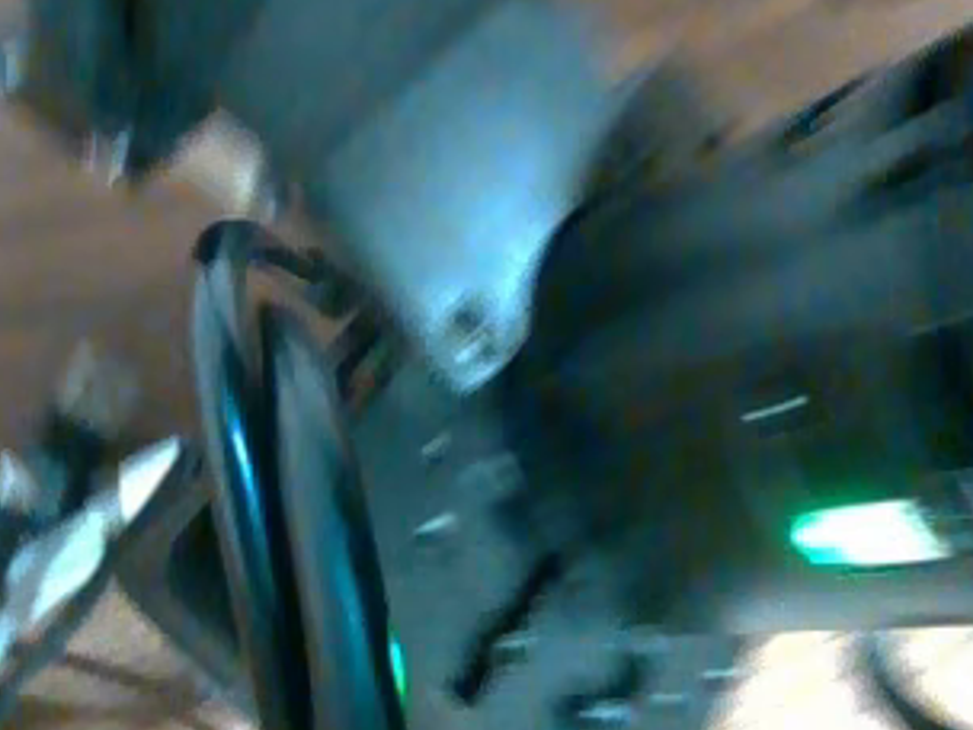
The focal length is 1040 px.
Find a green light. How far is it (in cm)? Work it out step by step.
Position in the image: (868, 533)
Edge pixels: (792, 533), (932, 533)
Apparent size = 932 - 792 = 140 px
Actual size ≈ 1.2 cm
Depth = focal length × actual size / apparent size = 1040 × 1.2 / 140 = 8.9 cm
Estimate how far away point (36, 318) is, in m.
0.219
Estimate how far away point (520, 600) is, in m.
0.121
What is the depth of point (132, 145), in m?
0.125
